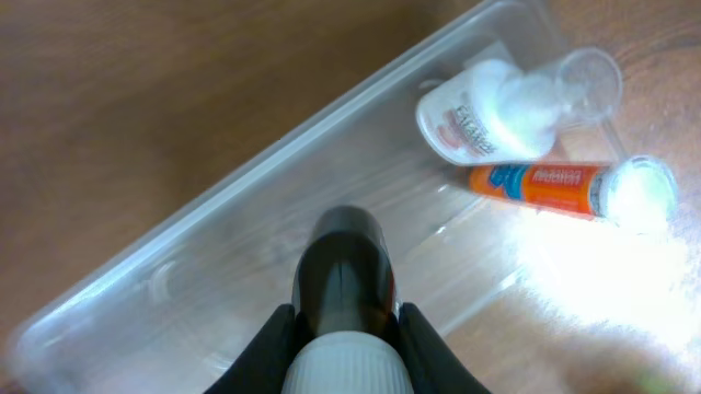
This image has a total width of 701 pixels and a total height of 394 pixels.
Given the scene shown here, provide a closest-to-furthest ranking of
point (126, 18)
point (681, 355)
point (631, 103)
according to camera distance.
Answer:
point (126, 18)
point (631, 103)
point (681, 355)

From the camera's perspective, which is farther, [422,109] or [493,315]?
[493,315]

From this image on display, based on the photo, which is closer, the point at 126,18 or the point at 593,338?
the point at 126,18

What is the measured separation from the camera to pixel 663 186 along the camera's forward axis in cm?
15.5

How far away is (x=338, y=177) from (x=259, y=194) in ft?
0.206

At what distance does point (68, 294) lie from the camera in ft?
0.870

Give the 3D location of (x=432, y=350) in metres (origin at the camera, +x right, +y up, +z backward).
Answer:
(0.015, -0.029, -0.068)

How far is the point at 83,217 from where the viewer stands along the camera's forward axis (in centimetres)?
26.2

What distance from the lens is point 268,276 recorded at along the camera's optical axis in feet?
0.920

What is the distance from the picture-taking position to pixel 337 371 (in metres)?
0.070

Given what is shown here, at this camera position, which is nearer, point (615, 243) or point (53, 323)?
point (53, 323)

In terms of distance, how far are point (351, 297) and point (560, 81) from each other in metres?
0.128

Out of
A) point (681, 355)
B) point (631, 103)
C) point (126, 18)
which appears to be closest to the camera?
point (126, 18)

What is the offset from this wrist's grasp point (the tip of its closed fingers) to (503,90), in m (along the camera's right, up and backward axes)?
(0.078, 0.088, -0.084)

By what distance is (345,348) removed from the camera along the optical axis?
74 millimetres

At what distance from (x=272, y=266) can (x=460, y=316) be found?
164 mm

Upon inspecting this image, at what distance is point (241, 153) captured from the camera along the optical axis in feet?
0.886

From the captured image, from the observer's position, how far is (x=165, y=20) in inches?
10.08

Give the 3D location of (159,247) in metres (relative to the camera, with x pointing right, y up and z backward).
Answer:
(-0.147, -0.038, -0.269)

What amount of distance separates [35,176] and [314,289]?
10.91 inches

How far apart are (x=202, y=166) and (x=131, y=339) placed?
146 mm

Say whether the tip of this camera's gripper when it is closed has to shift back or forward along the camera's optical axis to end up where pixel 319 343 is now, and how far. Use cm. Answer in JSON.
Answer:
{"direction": "back", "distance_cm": 1.8}

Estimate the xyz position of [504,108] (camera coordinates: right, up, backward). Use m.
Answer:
(0.077, 0.045, -0.178)

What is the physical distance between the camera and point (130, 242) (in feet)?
0.875

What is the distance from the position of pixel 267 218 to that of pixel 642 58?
34.1 centimetres

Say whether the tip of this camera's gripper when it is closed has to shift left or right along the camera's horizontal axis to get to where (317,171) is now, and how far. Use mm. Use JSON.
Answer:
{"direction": "left", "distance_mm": 26}

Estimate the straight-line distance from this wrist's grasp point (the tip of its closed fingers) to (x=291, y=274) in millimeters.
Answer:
194
